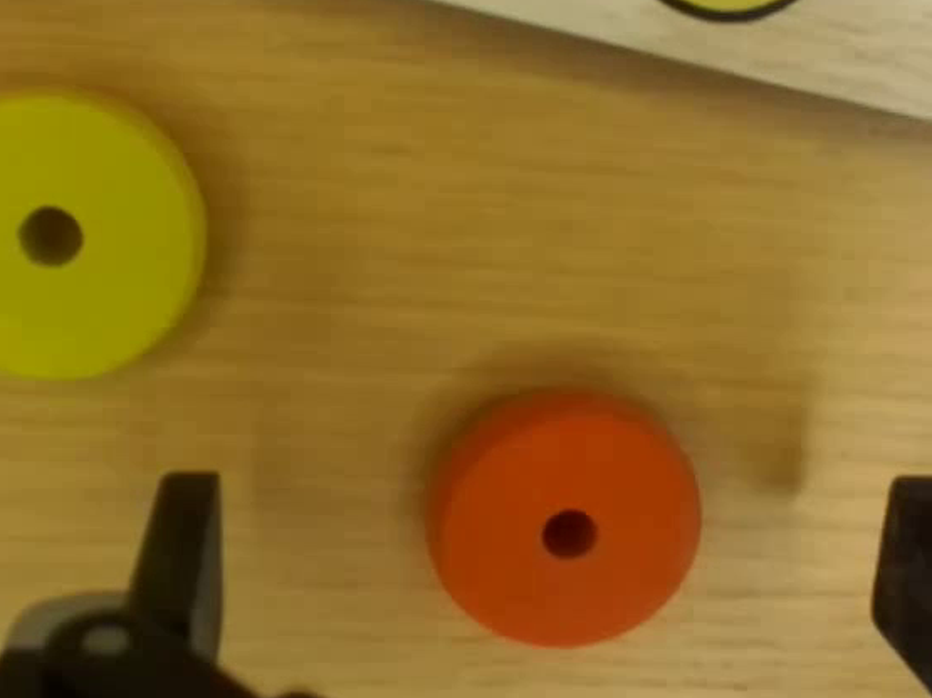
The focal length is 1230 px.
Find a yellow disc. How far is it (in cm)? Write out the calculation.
Pixel: (52, 217)
Edges: (54, 91), (54, 378)
Size in the image = 378 − 91 = 287 px
Actual size ≈ 3.6 cm
Depth = focal length × actual size / size in the image = 1230 × 3.6 / 287 = 15.4 cm
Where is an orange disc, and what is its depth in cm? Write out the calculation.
Pixel: (566, 485)
Edges: (429, 520), (699, 520)
Size in the image = 699 − 429 = 270 px
Actual size ≈ 3.7 cm
Depth = focal length × actual size / size in the image = 1230 × 3.7 / 270 = 16.9 cm
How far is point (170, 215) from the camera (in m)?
0.151
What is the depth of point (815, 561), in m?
0.181
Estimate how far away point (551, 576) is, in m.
0.168
